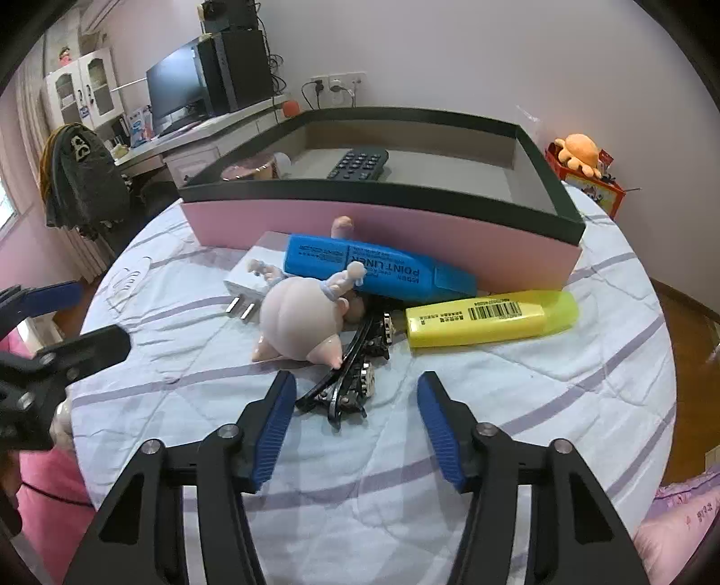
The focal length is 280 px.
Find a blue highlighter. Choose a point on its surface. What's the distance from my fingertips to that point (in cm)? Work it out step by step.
Where the fingertips would meet: at (358, 384), depth: about 12.9 cm
Blue highlighter: at (401, 275), depth: about 13.6 cm
Ahead = object depth - fingertip depth = 13.6 - 12.9 = 0.7 cm
Right of the fingertips: about 2.1 cm
Down from the fingertips: about -5.3 cm
Straight-line distance = sqrt(ahead^2 + right^2 + down^2) = sqrt(0.7^2 + 2.1^2 + (-5.3)^2) = 5.7 cm
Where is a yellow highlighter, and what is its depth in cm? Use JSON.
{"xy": [531, 313], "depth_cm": 12.3}
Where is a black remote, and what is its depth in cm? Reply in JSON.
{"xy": [361, 163], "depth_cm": 23.6}
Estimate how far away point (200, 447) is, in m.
0.063
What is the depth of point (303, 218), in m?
0.161
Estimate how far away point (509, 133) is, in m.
0.243
